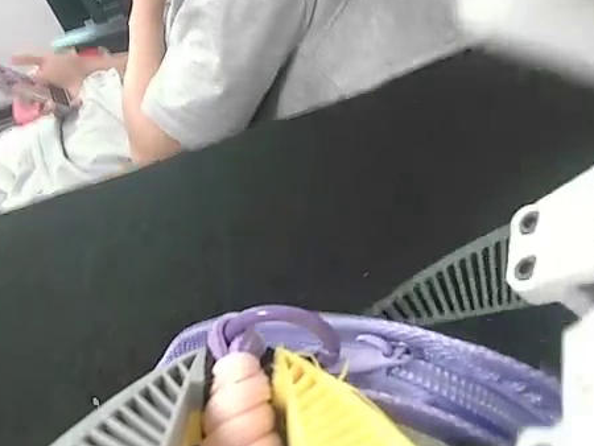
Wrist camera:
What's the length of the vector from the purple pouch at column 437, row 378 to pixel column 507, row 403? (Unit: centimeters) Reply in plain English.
A straight line from the purple pouch at column 437, row 378 to pixel column 507, row 403 would be 1.5 cm long.
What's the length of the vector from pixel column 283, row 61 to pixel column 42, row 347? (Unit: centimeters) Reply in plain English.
A straight line from pixel column 283, row 61 to pixel column 42, row 347 would be 39.9 cm long.
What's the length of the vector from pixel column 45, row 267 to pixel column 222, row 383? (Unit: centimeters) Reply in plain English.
A straight line from pixel column 45, row 267 to pixel column 222, row 383 would be 45.9 cm long.
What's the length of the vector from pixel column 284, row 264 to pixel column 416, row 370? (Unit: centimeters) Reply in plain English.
A straight line from pixel column 284, row 264 to pixel column 416, row 370 would be 31.5 cm long.
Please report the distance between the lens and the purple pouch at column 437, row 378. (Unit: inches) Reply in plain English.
The purple pouch at column 437, row 378 sits 5.6 in from the camera.
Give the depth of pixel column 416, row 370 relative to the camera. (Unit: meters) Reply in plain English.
Pixel column 416, row 370 sits 0.144 m from the camera.
